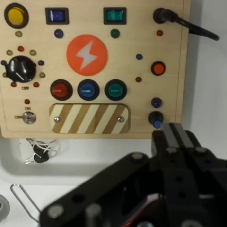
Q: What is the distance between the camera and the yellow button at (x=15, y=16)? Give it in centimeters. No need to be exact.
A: 24 cm from the camera.
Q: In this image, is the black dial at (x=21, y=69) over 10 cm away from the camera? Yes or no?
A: Yes
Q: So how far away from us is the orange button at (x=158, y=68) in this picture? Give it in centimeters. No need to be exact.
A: It's 24 cm away.
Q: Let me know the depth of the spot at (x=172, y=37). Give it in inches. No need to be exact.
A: The camera is 9 in from the spot at (x=172, y=37).
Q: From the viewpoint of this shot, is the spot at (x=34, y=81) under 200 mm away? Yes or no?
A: No
